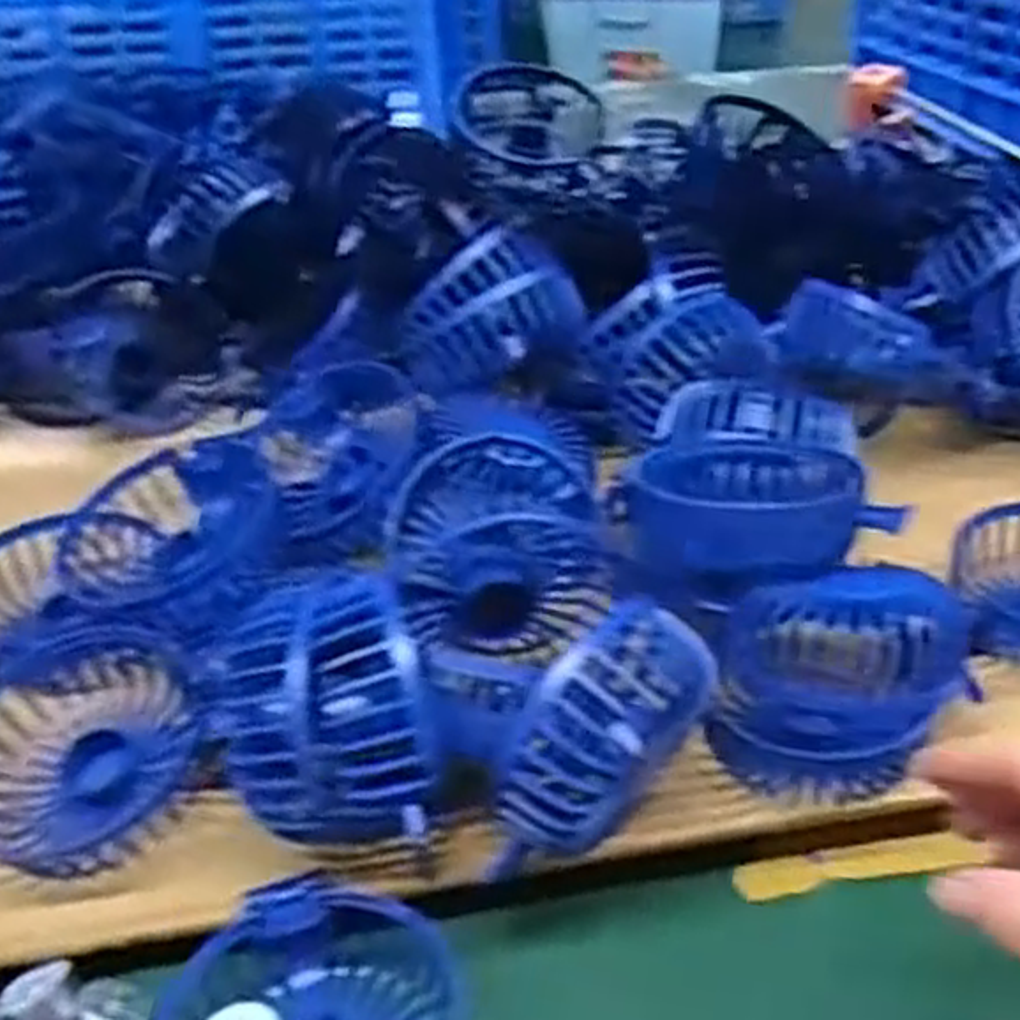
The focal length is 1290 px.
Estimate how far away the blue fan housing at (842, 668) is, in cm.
47.5
